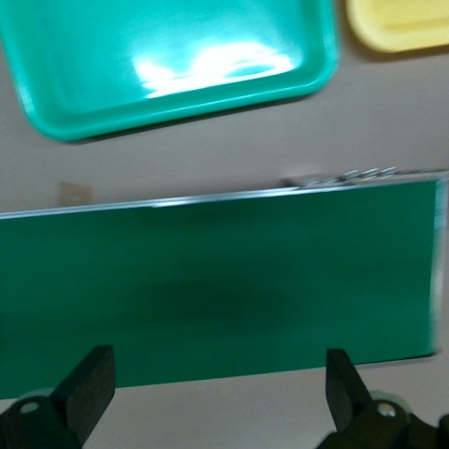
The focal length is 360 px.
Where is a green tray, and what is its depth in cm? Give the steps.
Position in the image: (100, 65)
Edges: (11, 70), (334, 70)
Span in the image = 334 - 11 = 323 px
True span: about 25.1 cm
Distance from the camera = focal length * true span / span in the image = 360 * 25.1 / 323 = 28.0 cm
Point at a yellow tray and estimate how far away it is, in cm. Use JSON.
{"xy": [389, 25], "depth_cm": 30.0}
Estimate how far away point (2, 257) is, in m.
0.26
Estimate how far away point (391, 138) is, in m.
0.33
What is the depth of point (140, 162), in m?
0.32
